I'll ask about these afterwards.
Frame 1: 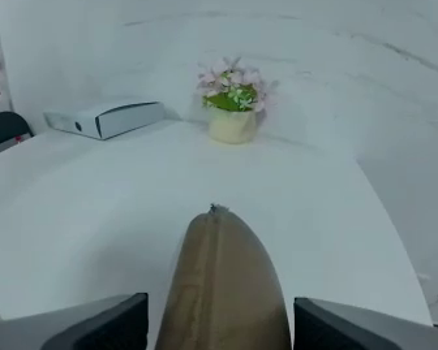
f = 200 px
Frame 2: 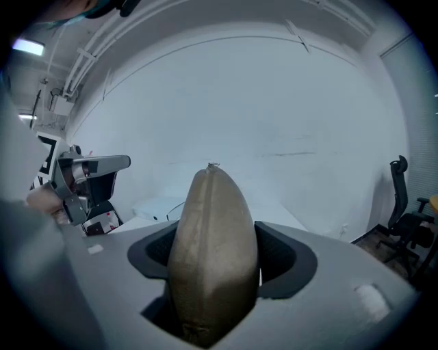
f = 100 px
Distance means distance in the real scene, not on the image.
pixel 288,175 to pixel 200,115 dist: 0.68 m
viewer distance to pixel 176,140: 0.67 m
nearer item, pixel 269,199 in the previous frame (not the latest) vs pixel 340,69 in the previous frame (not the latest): Pixel 269,199 in the previous frame (not the latest)
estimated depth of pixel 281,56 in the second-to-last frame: 0.45 m
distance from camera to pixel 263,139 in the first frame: 0.52 m
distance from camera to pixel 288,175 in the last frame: 0.58 m
